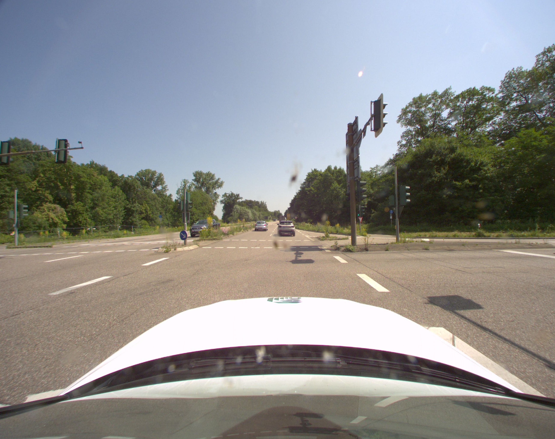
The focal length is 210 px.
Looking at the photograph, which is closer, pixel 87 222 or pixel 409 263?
pixel 409 263

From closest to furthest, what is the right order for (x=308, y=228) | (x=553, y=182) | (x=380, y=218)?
(x=553, y=182) → (x=380, y=218) → (x=308, y=228)

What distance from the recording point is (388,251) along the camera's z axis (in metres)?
10.0

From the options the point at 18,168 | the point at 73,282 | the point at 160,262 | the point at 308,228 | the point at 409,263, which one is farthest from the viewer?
the point at 18,168

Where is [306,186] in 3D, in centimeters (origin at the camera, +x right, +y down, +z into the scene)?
(669, -835, 5506)

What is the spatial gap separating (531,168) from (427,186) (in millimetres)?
10595

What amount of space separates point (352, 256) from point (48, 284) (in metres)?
9.79

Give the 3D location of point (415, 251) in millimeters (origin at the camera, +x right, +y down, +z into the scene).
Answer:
(6394, 1571, 9872)

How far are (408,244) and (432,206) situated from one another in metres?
16.3

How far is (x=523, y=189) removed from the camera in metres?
21.6

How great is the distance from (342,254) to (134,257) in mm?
9480

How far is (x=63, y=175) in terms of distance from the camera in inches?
1930

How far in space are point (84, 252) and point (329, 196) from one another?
111ft

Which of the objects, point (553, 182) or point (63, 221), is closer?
point (553, 182)

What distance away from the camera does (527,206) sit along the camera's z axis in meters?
20.6

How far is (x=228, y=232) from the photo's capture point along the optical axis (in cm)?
1987

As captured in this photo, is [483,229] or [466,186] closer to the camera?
[483,229]

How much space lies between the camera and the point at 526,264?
677cm

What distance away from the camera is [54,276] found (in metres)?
6.33

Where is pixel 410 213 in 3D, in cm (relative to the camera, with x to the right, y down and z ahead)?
(1702, -62, 2734)

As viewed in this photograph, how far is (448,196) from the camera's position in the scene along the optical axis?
23052mm

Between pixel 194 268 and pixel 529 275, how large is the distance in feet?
31.2

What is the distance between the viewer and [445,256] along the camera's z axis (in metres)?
8.44
